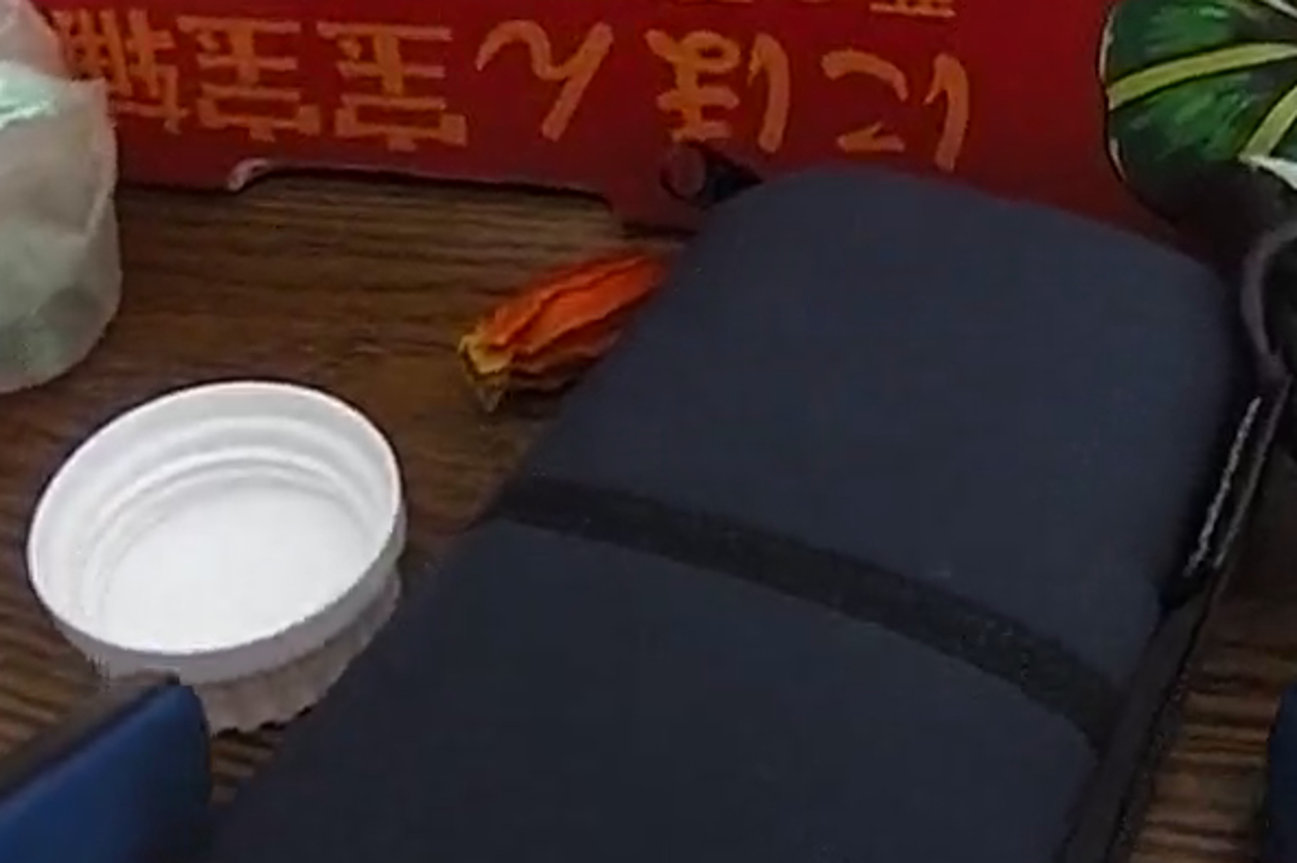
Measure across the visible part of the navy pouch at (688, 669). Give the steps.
Real size ≈ 6.6 cm
Endpoints: (419, 577), (1109, 813)
Apparent size = √((1109 - 419)² + (813 - 577)²) = 729 px
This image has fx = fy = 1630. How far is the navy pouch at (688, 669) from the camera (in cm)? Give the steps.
Depth = focal length · real size / apparent size = 1630 · 6.6 / 729 = 14.8 cm
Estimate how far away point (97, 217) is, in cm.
20.7
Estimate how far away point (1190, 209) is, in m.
0.214
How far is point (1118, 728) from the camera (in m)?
0.138
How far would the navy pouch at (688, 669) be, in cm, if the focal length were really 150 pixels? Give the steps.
Depth = focal length · real size / apparent size = 150 · 6.6 / 729 = 1.4 cm
